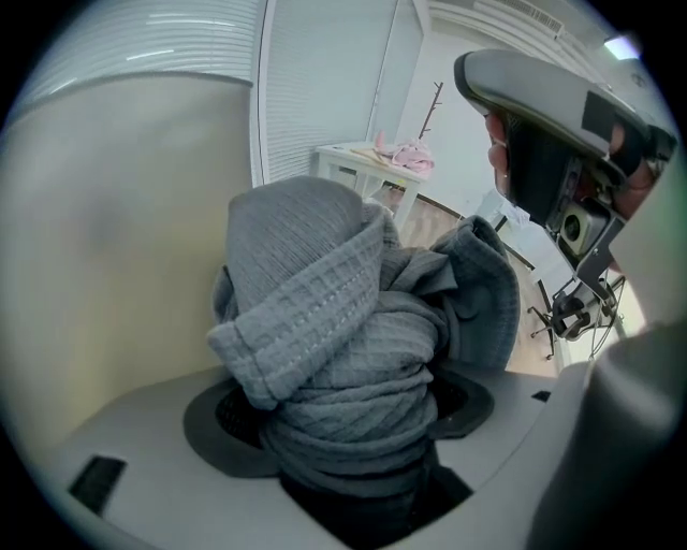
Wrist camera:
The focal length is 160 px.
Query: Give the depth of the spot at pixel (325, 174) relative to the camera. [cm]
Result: ~87.7 centimeters
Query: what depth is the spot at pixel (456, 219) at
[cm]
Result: ~219.0 centimeters
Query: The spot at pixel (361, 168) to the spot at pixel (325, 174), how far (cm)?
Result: ~23.9 centimeters
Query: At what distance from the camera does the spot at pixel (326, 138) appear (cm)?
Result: ~80.1 centimeters
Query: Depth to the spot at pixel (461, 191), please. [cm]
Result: ~192.2 centimeters
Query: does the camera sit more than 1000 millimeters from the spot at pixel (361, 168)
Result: no
